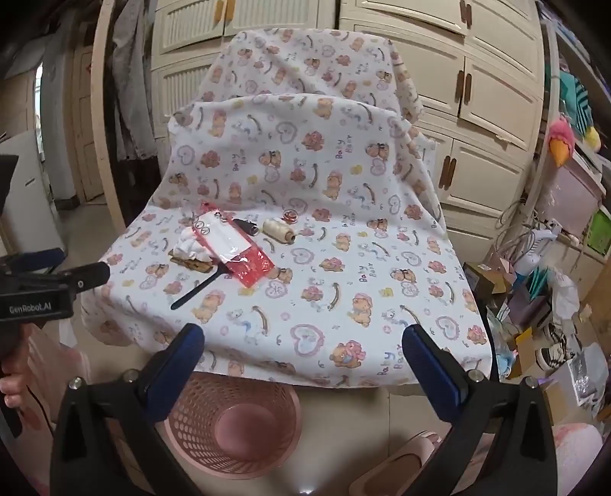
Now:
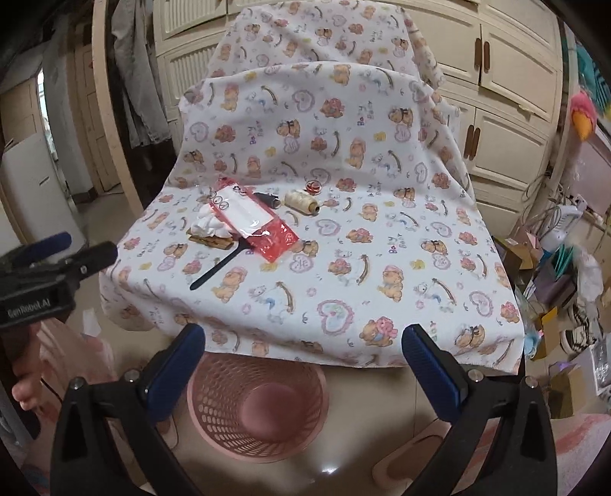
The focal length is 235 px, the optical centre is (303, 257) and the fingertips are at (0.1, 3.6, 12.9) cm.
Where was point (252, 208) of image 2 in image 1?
[232, 234]
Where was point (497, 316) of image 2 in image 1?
[464, 338]
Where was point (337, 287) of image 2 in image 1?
[309, 312]
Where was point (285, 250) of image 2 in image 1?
[261, 276]
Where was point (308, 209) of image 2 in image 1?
[284, 238]
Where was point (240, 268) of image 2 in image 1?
[219, 291]
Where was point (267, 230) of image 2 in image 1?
[245, 257]
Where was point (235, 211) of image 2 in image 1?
[216, 237]
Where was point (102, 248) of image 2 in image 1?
[95, 264]
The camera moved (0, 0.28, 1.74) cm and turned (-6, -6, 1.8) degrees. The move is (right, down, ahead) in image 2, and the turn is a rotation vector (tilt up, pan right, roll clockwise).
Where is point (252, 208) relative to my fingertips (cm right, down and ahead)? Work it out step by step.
In image 1: (232, 234)
Lens distortion: small
With the camera's turn undone = (232, 234) rotated by (6, 6, -1.8) degrees = (256, 212)
Disparity in x = 256 - 252 = 4 px, too small to triangulate
Depth by eye ≈ 27.0 cm
Right of the camera ≈ -6.1 cm
Down from the camera ≈ -5.9 cm
Offset = (right, down, depth) - fingertips = (-6.1, -5.9, 27.0) - (0.1, 3.6, 12.9) = (-6.2, -9.5, 14.1) cm
Is that point where the fingertips would close? no
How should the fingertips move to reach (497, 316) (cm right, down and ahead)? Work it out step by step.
In image 1: (464, 338)
Lens distortion: too large to triangulate
Depth by eye ≈ 18.3 cm
Right of the camera ≈ 21.0 cm
Down from the camera ≈ 6.3 cm
Offset = (right, down, depth) - fingertips = (21.0, 6.3, 18.3) - (0.1, 3.6, 12.9) = (20.9, 2.7, 5.4) cm
Is that point where the fingertips would close? no
